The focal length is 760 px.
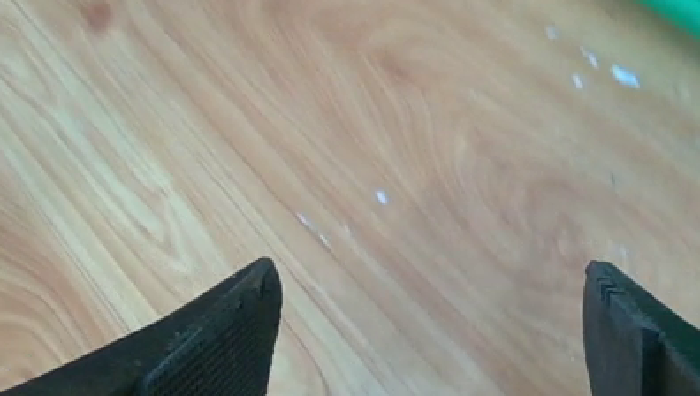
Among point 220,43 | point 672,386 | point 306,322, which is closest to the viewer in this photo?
point 672,386

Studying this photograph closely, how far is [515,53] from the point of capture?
22.2cm

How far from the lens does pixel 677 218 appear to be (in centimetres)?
18.9

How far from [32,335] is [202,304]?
17.0cm

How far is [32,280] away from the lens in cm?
27.8

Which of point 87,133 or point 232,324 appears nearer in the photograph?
point 232,324

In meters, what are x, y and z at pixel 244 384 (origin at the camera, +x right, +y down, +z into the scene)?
(-0.017, 0.031, 0.129)

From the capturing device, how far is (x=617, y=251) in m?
0.19

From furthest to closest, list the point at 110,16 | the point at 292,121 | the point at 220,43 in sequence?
the point at 110,16 > the point at 220,43 > the point at 292,121

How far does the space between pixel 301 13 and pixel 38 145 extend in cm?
11.1

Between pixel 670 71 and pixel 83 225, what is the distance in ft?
0.65

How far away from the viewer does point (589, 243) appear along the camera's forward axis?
0.648 feet

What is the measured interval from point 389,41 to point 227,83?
6.0 centimetres

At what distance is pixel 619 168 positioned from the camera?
0.20 metres

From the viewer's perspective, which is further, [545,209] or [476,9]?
[476,9]

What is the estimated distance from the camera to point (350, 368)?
218 millimetres

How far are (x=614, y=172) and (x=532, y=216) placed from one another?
25 mm

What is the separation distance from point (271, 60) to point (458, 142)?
7.5cm

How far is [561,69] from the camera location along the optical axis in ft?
0.70

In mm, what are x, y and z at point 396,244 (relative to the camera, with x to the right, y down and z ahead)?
(14, 14, 222)

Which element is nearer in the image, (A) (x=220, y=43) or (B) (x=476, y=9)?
(B) (x=476, y=9)

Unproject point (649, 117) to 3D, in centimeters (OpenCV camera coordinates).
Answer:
(8.3, -2.2, 19.9)

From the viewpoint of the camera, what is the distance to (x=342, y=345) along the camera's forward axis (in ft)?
0.72
